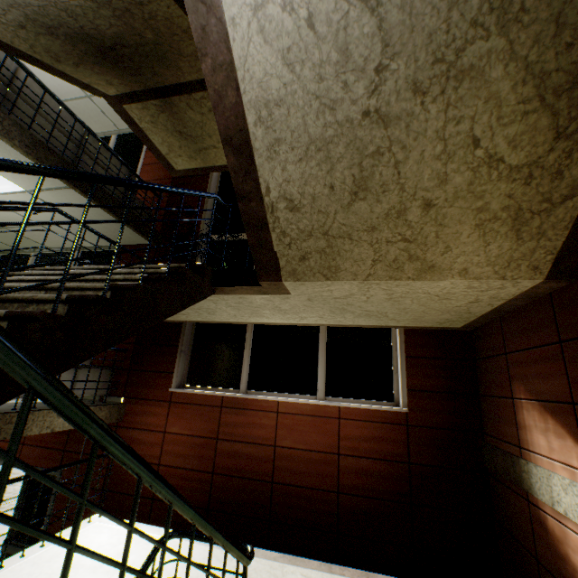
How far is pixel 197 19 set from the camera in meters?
1.71

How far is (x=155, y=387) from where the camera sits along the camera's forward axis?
17.6 feet

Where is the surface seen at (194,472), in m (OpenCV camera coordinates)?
(-1.55, 3.02, 4.75)

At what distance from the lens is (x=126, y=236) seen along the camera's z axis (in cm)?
612

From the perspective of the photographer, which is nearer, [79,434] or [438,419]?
[438,419]

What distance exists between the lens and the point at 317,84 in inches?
71.4

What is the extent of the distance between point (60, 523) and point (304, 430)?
14.9 ft

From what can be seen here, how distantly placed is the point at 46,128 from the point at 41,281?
122 inches

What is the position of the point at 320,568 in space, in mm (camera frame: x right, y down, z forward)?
(418, 3746, 3873)

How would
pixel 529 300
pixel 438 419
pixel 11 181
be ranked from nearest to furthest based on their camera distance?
pixel 529 300, pixel 438 419, pixel 11 181

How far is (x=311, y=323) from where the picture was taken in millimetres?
4891

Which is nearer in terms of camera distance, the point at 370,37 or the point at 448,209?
the point at 370,37

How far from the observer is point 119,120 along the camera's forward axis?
7578mm

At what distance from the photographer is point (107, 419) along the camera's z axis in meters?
4.96

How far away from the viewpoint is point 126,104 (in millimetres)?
5102

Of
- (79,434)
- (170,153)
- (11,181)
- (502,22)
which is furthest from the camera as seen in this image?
(170,153)

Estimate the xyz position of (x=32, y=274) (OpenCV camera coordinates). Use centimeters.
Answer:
(-282, -16, 318)

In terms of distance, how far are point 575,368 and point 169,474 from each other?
5561 mm

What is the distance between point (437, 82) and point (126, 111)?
18.3ft

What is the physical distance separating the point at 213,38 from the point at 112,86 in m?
4.04

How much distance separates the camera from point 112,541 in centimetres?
414

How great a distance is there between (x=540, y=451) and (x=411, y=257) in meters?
2.32

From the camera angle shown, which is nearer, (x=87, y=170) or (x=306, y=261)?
(x=306, y=261)
